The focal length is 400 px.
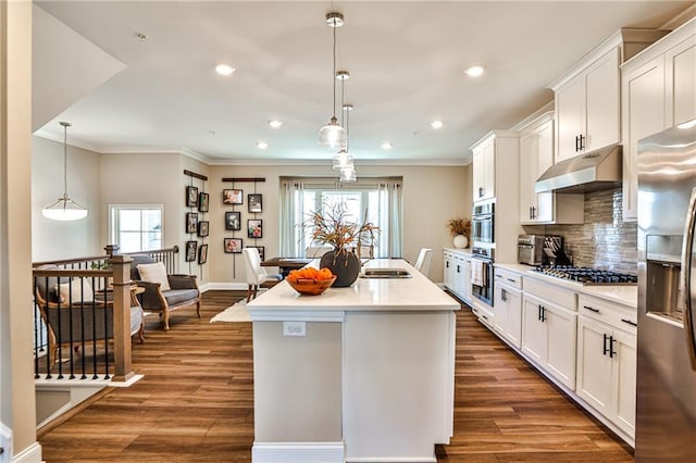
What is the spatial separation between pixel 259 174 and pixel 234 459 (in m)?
6.41

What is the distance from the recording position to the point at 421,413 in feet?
7.03

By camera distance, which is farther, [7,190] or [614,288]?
[614,288]

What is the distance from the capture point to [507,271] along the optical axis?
4.16m

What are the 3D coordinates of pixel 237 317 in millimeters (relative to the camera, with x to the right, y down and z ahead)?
(-1543, 1209, 5559)

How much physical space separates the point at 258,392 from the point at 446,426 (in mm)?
1041

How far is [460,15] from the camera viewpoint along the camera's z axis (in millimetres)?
2547

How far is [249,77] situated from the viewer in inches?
142

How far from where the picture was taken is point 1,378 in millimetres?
2008

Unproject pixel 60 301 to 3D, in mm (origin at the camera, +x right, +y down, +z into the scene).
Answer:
(-2639, 643, 3646)

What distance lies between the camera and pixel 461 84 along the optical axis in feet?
12.3

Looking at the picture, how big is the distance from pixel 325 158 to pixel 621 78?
546 cm

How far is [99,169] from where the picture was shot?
22.7ft

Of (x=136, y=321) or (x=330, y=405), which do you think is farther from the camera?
(x=136, y=321)

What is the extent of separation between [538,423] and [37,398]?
3.91m

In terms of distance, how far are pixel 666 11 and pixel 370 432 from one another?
313cm

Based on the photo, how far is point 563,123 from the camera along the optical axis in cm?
351

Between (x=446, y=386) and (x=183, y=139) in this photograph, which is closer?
(x=446, y=386)

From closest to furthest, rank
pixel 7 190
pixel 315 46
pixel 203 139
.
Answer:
pixel 7 190 < pixel 315 46 < pixel 203 139

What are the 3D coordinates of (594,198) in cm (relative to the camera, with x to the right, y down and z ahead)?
(232, -31, 374)

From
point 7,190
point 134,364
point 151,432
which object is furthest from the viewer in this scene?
point 134,364

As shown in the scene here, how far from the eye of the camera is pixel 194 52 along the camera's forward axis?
3092mm

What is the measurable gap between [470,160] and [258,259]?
4.41 metres
